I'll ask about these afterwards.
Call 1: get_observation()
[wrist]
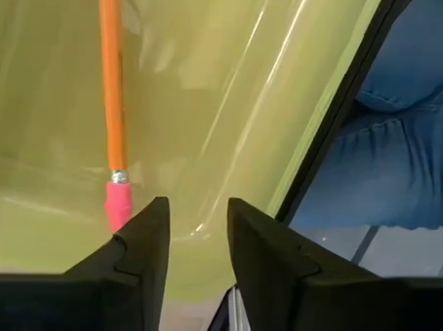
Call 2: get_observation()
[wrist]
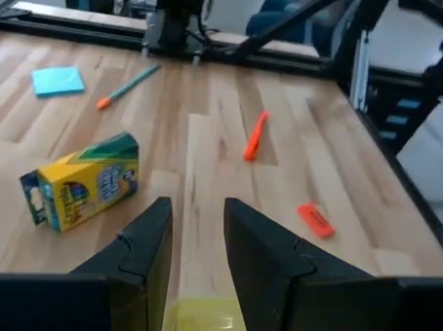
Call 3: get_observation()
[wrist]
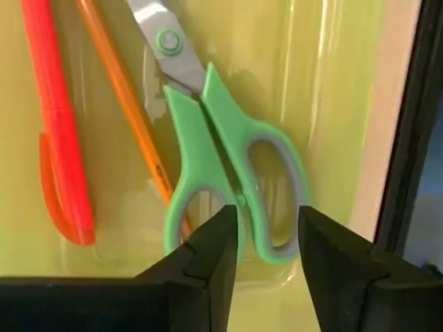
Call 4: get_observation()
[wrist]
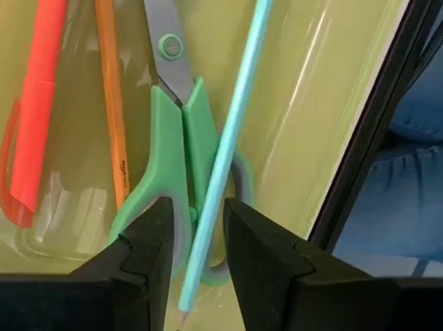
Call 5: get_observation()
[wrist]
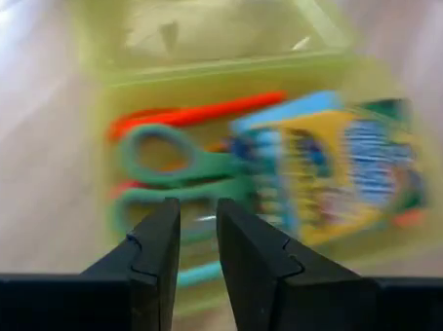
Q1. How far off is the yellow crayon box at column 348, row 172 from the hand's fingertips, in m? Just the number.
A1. 0.134

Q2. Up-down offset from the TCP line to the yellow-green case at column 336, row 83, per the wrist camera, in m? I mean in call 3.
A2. 0.044 up

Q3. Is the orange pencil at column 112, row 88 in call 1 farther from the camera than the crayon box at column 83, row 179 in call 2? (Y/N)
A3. N

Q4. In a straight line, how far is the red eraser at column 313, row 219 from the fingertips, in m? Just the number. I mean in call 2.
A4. 0.321

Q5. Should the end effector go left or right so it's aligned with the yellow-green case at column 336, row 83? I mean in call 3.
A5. right

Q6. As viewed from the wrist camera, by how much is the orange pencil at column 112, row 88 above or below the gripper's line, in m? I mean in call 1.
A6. 0.038 up

